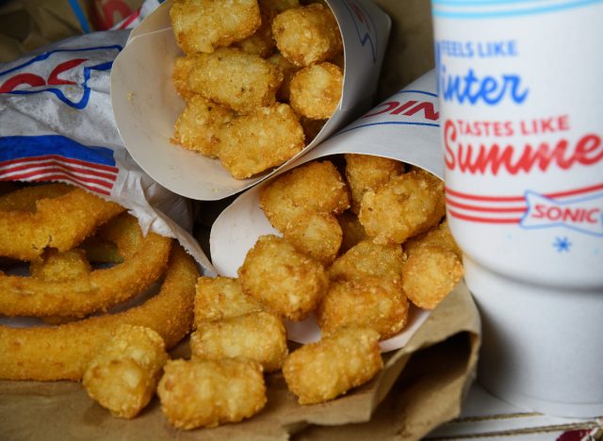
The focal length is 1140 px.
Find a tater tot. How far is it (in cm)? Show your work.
Location: (211, 391)
Endpoints: (159, 397), (265, 386)
Size in the image = sqrt((265 - 159)^2 + (397 - 386)^2) = 107 px
Actual size: about 3.1 cm
Depth = focal length * actual size / size in the image = 1140 * 3.1 / 107 = 33.0 cm
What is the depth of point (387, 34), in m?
0.465
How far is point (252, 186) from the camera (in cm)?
40.8
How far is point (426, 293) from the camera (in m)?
0.360
